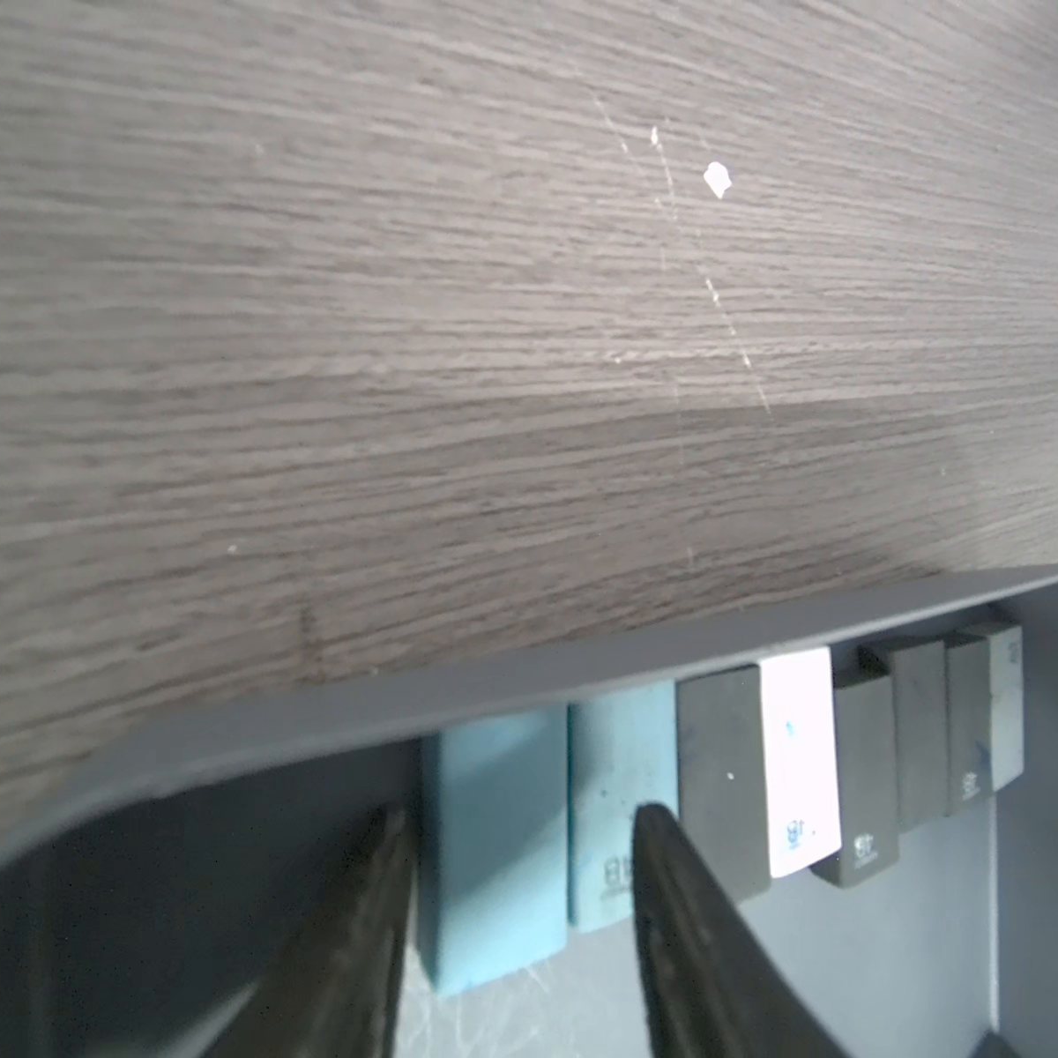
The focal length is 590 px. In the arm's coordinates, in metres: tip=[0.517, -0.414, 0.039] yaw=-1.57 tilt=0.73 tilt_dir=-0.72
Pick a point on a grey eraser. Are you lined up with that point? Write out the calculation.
Grey eraser: pixel (720, 729)
Where the gripper would land if it went straight down: (510, 843)
Gap right in the image ≈ 0.042 m
Gap up in the image ≈ 0.012 m
Image right, in the arm's axes = (cos(yaw), sin(yaw)) = (cos(-1.57), sin(-1.57)) = (0.001, -1.000)
Image up, in the arm's axes = (-sin(yaw), cos(yaw)) = (1.000, 0.001)
Move = gap right × image right + gap up × image up = 0.042 × (0.001, -1.000) + 0.012 × (1.000, 0.001) = (0.012, -0.042) m
Goal = tip + move = (0.517, -0.414) + (0.012, -0.042) = (0.529, -0.456) m
Distance to move = √(0.012² + (-0.042)²) = 0.044 m
Lined up (within 0.02 m)? 0.044 ≥ 0.02, so no
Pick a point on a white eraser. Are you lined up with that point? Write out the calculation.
White eraser: pixel (797, 696)
Where the gripper would land if it went straight down: (510, 843)
Gap right in the image ≈ 0.066 m
Gap up in the image ≈ 0.015 m
Image right, in the arm's axes = (cos(yaw), sin(yaw)) = (cos(-1.57), sin(-1.57)) = (0.001, -1.000)
Image up, in the arm's axes = (-sin(yaw), cos(yaw)) = (1.000, 0.001)
Move = gap right × image right + gap up × image up = 0.066 × (0.001, -1.000) + 0.015 × (1.000, 0.001) = (0.015, -0.066) m
Goal = tip + move = (0.517, -0.414) + (0.015, -0.066) = (0.532, -0.480) m
Distance to move = √(0.015² + (-0.066)²) = 0.068 m
Lined up (within 0.02 m)? 0.068 ≥ 0.02, so no
